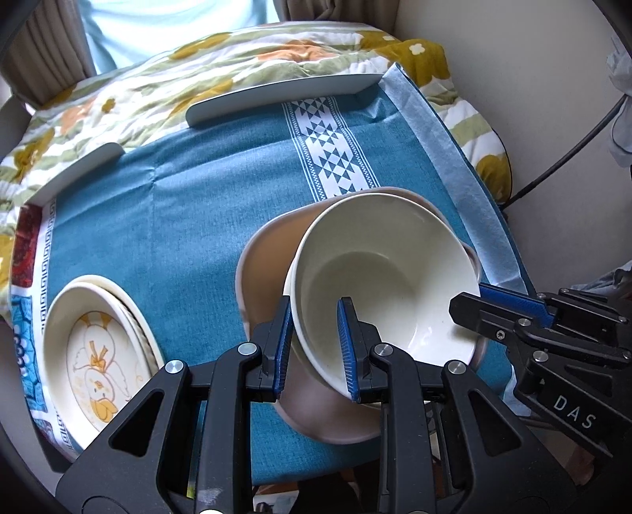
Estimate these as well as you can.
Query: What depth does the camera see the teal tablecloth seen at (178, 222) at, in mm? Don't use digits.
Result: two hundred forty-two millimetres
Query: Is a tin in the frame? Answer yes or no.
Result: no
Query: Estimate how far from the lens the surface at (255, 216) is. Answer in mm. Don't use digits.
Result: two hundred forty-nine millimetres
Query: What is the depth value of the surface at (166, 98), in mm? Don't use digits.
Result: six hundred twenty-one millimetres
Query: Locate a larger brown bowl with one point.
Result: (269, 252)
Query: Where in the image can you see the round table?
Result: can't see any round table
Query: Give the pixel coordinates of the floral quilt.
Result: (158, 83)
Query: cream bowl visible? Answer yes or no.
Result: yes
